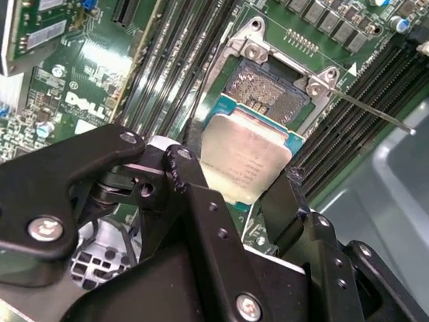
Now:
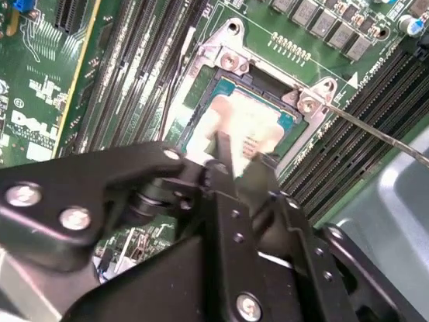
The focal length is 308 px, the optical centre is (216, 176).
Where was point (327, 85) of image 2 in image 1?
[331, 73]
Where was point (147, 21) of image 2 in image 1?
[186, 18]
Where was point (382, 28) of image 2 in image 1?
[376, 26]
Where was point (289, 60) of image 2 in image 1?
[301, 52]
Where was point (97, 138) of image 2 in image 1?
[138, 116]
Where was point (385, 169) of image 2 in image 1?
[380, 146]
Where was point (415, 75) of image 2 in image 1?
[403, 65]
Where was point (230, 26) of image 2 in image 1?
[254, 23]
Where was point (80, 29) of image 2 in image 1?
[130, 24]
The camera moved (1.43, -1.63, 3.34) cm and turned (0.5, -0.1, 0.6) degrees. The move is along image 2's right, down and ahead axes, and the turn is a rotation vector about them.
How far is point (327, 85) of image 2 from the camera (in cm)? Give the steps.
Match in image 1: (331, 73)
Lens distortion: small
Without the rotation = (331, 73) rotated by (-0.5, 0.1, -0.6) degrees = (330, 75)
Disparity in y = 75 - 85 = -10 px
Pixels from centre = 75 - 176 = -101 px
Depth = (focal length * move down - pixels from centre * move ahead) / disparity = (308 * (-1.63) - (-101) * 3.34) / (-10) = (-502.04 - (-337.34)) / (-10) = -164.7 / (-10) = 16.5 cm
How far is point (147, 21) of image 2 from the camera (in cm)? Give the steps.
Match in image 1: (186, 18)
Lens distortion: small
Without the rotation = (186, 18) rotated by (-0.5, 0.1, -0.6) degrees = (185, 22)
Disparity in x = 185 - 147 = 38 px
Pixels from centre = 185 - 216 = -31 px
Depth = (focal length * move right - pixels from centre * move ahead) / disparity = (308 * 1.43 - (-31) * 3.34) / 38 = (440.44 - (-103.54)) / 38 = 543.98 / 38 = 14.3 cm
